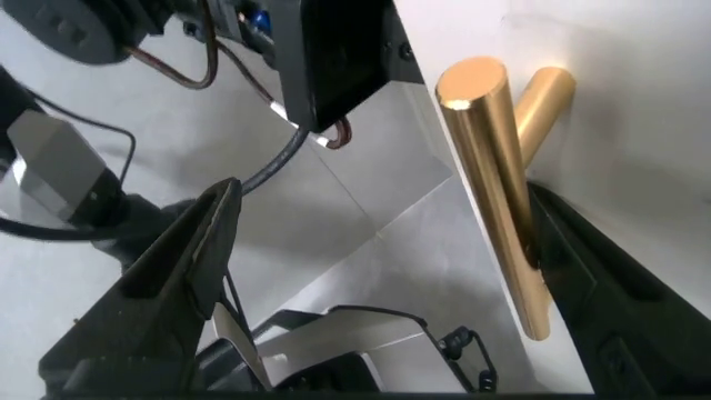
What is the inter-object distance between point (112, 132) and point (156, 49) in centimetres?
17.1

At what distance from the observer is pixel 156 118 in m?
0.651

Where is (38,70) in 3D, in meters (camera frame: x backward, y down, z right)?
(-0.551, -0.198, -0.485)

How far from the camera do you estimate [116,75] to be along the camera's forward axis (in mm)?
589

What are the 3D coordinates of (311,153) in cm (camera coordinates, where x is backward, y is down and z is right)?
(-77.3, -9.6, -9.1)

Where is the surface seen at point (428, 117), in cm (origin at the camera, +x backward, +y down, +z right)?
(-79.4, -17.9, 16.2)

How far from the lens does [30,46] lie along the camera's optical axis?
1.758 feet

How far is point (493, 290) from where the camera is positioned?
76.4 cm

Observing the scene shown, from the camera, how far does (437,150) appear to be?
0.884 m

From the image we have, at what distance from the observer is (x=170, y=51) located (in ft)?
1.985

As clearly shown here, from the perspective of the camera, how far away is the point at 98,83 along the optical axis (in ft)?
1.931

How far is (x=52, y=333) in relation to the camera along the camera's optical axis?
2.608 ft

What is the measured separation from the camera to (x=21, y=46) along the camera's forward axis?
530 millimetres
